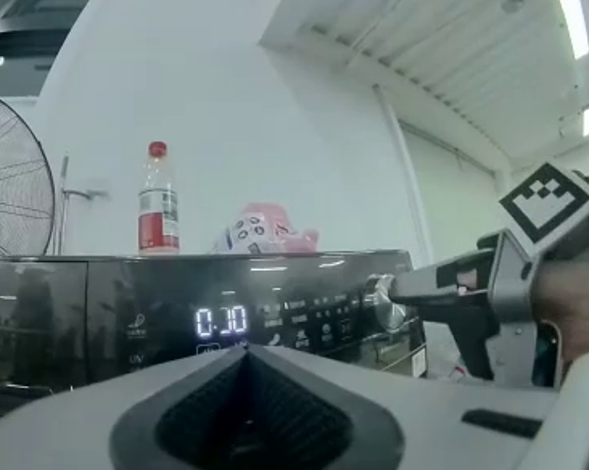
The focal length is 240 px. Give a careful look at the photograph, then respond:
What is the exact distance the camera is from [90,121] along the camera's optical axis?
0.75 meters

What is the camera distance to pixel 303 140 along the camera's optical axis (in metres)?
1.33

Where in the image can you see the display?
[221,322]

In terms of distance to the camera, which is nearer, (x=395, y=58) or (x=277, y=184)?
(x=277, y=184)

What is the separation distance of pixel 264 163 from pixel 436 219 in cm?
190.9

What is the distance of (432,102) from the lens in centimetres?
242.0

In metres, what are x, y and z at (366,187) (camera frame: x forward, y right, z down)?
(1.519, 0.453, -0.292)

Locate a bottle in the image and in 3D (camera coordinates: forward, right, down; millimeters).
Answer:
(155,203), at (319, -206, -46)

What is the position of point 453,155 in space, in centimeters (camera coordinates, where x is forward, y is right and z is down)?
(292.4, 210.0, -99.2)

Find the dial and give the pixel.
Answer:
(382, 300)

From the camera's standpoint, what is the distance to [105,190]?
754mm

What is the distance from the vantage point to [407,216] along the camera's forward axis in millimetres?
1695

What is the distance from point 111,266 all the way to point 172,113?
1109 mm

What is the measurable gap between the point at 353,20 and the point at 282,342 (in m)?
2.18

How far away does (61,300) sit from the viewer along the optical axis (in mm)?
114

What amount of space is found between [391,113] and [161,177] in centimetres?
210.2

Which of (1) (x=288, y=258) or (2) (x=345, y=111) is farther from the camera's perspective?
(2) (x=345, y=111)

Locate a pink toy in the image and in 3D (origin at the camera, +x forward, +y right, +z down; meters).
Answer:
[261,232], at (0.510, -0.069, -0.005)

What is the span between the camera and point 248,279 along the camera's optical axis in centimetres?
19.2

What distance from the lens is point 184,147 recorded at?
96.3cm

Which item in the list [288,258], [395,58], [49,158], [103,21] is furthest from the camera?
[395,58]
